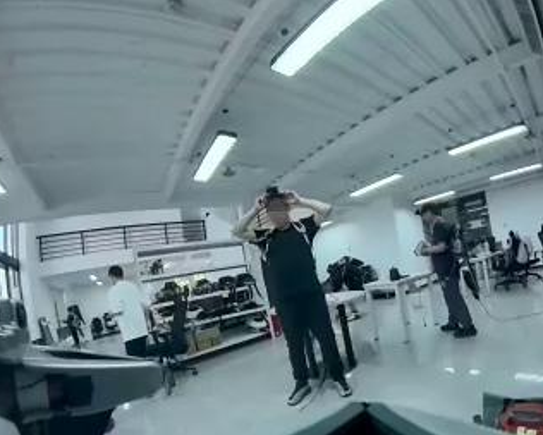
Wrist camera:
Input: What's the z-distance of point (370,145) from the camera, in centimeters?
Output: Maybe 392.4 cm.
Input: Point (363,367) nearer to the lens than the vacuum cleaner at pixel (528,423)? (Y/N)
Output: N.
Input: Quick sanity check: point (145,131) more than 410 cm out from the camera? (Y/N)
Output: N.
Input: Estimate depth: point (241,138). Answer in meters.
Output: Point (241,138) sits about 3.501 m away.
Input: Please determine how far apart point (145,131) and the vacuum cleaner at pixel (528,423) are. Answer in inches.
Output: Roughly 148.6 in.
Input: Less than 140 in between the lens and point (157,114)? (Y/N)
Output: Y.
